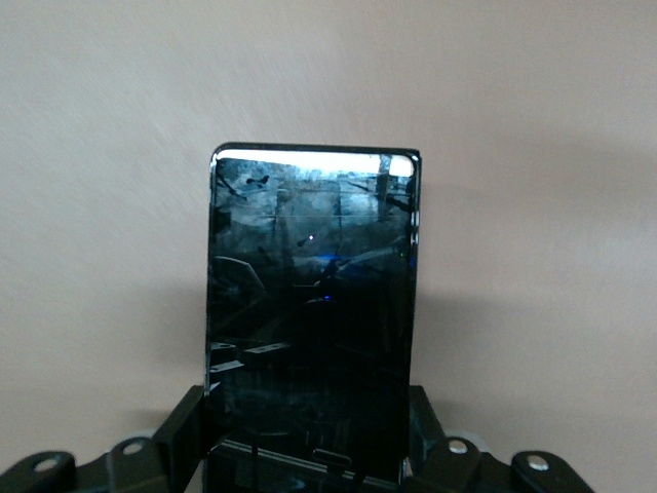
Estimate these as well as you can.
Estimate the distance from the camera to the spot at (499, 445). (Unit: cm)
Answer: ~17.1cm
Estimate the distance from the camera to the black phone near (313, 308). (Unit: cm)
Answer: ~12.7cm
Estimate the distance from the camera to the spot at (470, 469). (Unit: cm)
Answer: ~10.0cm
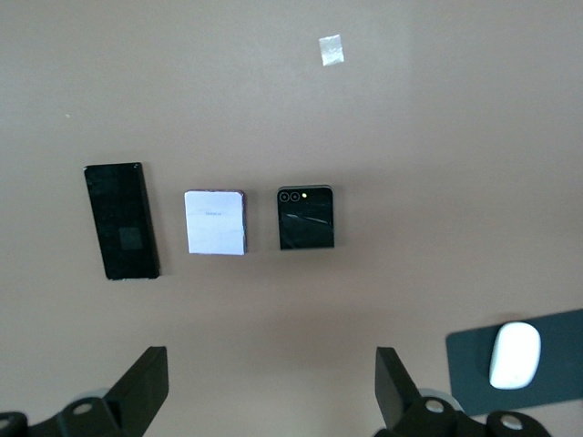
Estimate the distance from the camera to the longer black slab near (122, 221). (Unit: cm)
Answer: ~46.1cm
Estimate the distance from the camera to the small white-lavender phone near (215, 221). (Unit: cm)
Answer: ~45.5cm
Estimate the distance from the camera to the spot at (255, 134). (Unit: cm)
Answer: ~43.5cm
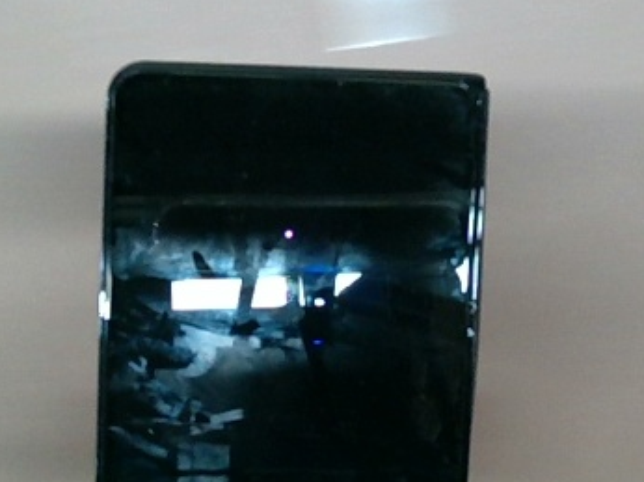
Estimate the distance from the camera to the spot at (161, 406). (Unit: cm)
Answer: ~13.0cm
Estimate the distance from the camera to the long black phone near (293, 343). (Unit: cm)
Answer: ~12.9cm
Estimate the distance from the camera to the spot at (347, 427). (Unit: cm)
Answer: ~12.9cm
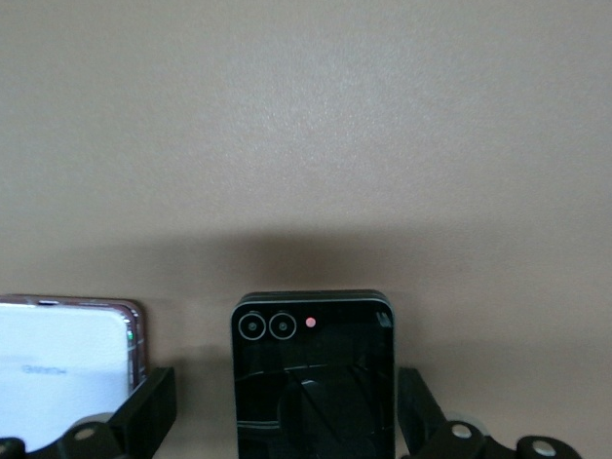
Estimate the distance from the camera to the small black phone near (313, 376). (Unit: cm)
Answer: ~15.1cm
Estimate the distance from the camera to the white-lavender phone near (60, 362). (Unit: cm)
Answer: ~16.7cm
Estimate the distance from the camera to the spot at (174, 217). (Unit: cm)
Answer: ~17.1cm
